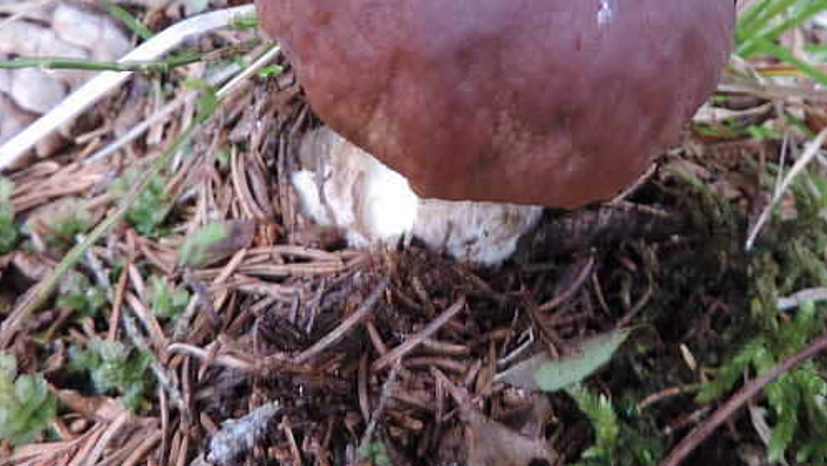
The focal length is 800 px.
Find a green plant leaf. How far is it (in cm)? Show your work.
Position in the image: (574, 365)
Edge pixels: (498, 380), (655, 330)
Apparent size = √((655 - 498)² + (380 - 330)²) = 165 px
Real size ≈ 3.3 cm
Distance from the camera = focal length × real size / apparent size = 800 × 3.3 / 165 = 16.0 cm
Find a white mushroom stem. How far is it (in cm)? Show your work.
Position in the image: (398, 206)
Edge pixels: (295, 173), (514, 242)
Apparent size = √((514 - 295)² + (242 - 173)²) = 230 px
Real size ≈ 4.9 cm
Distance from the camera = focal length × real size / apparent size = 800 × 4.9 / 230 = 17.0 cm
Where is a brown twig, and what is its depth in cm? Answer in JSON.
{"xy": [773, 377], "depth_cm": 15.9}
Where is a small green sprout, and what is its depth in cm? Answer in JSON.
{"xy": [14, 402], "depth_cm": 15.3}
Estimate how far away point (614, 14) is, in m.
0.12
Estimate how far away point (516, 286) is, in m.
0.18
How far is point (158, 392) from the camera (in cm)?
16.1
